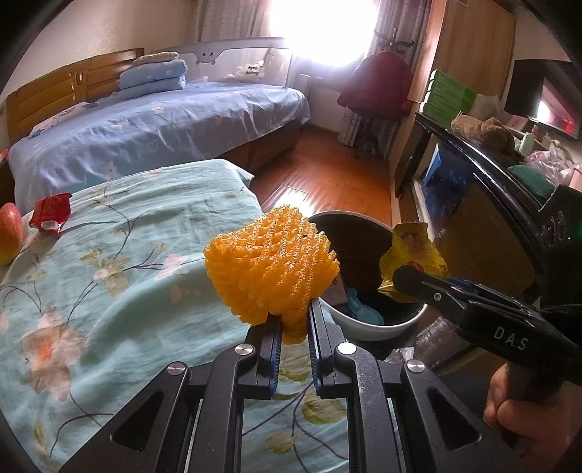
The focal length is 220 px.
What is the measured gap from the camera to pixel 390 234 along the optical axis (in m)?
0.306

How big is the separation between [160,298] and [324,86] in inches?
100.89

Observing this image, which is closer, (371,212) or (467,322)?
(467,322)

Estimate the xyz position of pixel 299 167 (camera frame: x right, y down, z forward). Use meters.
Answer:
(0.026, -0.532, 1.461)

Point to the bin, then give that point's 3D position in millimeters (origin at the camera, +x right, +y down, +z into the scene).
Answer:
(367, 329), at (72, 83, 208)

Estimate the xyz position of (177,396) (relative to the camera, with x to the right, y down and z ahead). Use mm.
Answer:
(-35, 44, 49)

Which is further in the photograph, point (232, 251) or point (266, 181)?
point (266, 181)

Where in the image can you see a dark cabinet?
[491, 204]

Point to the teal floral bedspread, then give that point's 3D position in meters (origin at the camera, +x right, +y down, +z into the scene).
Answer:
(109, 291), at (-0.166, 0.040, 0.149)

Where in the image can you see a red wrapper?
(51, 213)

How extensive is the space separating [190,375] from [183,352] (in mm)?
82

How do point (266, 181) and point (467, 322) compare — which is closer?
point (467, 322)

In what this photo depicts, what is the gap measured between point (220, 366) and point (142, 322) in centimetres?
11.4

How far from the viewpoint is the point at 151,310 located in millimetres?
142

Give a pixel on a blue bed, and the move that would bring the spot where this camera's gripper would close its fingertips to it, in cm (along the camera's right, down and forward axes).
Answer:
(164, 124), offset (-34.7, -35.8, 33.0)

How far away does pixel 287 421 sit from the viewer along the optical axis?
0.110 m

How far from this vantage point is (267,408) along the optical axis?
0.115m

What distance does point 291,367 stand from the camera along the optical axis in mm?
139

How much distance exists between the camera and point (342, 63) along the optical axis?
1745 mm

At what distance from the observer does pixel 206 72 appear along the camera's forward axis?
1.518 metres

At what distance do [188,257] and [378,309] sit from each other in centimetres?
30.5

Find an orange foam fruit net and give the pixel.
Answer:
(271,271)

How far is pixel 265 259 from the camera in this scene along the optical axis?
0.101 metres
